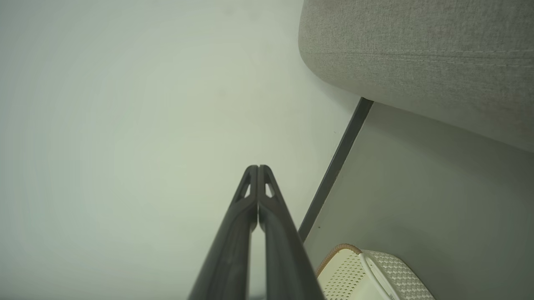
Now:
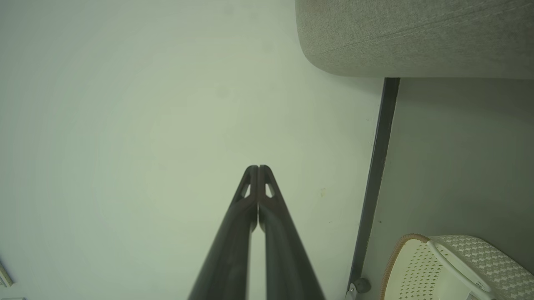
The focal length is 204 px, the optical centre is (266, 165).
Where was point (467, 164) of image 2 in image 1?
[406, 194]
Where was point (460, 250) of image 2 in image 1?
[384, 266]
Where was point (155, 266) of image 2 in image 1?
[74, 229]
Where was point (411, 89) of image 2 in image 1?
[379, 116]
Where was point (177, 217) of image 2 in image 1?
[114, 180]
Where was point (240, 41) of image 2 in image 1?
[238, 10]
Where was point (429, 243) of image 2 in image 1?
[360, 255]
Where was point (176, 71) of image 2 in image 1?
[156, 16]
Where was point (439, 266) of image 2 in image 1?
[360, 277]
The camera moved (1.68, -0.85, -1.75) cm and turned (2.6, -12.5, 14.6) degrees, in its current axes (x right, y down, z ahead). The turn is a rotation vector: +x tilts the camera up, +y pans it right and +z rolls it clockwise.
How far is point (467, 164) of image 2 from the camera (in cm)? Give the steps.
In image 1: (406, 194)
Lens distortion: too large to triangulate
Depth ≈ 41.7 cm
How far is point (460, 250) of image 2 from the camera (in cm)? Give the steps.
In image 1: (384, 266)
Lens distortion: too large to triangulate
Depth ≈ 35.9 cm
